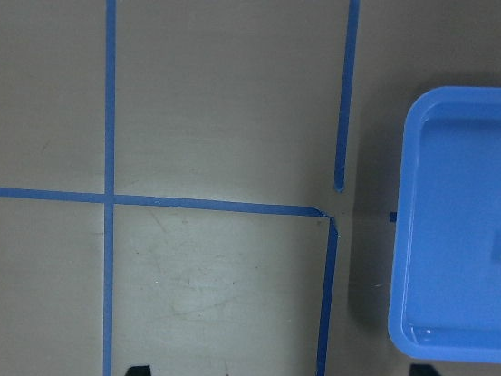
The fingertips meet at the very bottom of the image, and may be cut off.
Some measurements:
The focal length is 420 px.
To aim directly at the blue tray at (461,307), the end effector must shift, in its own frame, down.
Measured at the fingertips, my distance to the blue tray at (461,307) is 36 cm.
